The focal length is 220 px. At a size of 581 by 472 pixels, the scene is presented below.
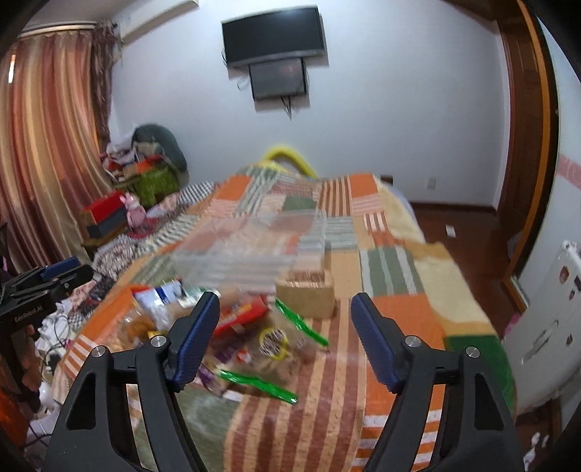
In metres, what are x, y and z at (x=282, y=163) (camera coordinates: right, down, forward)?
(-0.011, -0.598, 1.673)

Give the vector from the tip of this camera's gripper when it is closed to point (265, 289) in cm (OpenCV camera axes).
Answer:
(-3.0, 3.7, 21.0)

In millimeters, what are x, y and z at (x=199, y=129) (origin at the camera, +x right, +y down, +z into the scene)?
(-695, -922, 1600)

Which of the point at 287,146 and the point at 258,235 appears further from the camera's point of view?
the point at 287,146

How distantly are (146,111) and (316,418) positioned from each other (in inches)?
91.08

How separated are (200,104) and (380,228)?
5.506 feet

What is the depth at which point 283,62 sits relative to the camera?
3.899 feet

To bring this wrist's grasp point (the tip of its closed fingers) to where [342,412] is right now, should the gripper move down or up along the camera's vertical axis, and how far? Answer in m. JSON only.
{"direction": "down", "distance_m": 0.129}

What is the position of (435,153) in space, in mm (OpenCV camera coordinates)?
(1221, -709, 1405)

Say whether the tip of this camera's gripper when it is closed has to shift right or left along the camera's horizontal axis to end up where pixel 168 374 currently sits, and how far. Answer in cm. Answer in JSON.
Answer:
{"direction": "left", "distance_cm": 3.9}

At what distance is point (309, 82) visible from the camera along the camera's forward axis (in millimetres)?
1306

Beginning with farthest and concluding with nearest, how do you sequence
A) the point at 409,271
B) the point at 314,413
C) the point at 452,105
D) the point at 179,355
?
the point at 452,105
the point at 409,271
the point at 314,413
the point at 179,355

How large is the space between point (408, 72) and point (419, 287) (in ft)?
5.544

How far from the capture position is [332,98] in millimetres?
1348

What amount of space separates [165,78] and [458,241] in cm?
267.6

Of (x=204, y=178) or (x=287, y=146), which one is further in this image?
(x=204, y=178)

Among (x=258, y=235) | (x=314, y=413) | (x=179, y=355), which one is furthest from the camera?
(x=258, y=235)

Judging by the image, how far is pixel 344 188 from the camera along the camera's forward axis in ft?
2.596

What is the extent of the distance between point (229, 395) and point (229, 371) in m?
0.031

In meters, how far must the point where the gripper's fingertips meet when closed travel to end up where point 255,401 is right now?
0.140

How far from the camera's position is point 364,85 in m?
1.249

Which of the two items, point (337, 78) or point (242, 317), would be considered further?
point (337, 78)

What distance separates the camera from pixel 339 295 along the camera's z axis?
1.039 feet

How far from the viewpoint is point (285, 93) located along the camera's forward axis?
132.2cm

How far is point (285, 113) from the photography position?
1.466 m

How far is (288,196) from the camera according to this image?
0.754m

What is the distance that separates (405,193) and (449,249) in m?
0.646
